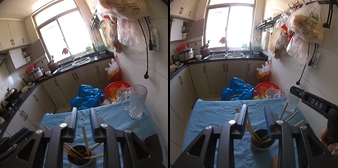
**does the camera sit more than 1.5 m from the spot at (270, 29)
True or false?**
False.

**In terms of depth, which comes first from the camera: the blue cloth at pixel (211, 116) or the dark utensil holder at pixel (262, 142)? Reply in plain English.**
Of the blue cloth at pixel (211, 116) and the dark utensil holder at pixel (262, 142), nearest the camera position is the dark utensil holder.

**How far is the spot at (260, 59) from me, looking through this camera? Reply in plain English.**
The spot at (260, 59) has a depth from the camera of 1.30 m.

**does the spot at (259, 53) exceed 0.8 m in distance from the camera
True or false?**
True.

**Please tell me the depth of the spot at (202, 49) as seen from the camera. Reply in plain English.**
Seen from the camera, the spot at (202, 49) lies at a depth of 1.24 m.

